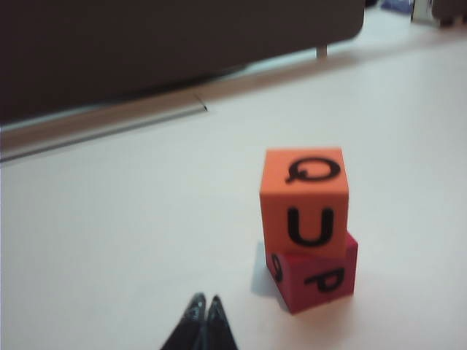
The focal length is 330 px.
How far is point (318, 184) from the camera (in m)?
0.199
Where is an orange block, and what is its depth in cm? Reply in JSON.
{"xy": [304, 200], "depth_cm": 19.8}
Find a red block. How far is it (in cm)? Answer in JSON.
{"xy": [315, 277], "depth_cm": 22.9}
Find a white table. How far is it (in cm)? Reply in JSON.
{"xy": [110, 233], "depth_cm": 34.5}
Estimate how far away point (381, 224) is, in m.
0.308
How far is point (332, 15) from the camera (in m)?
0.727
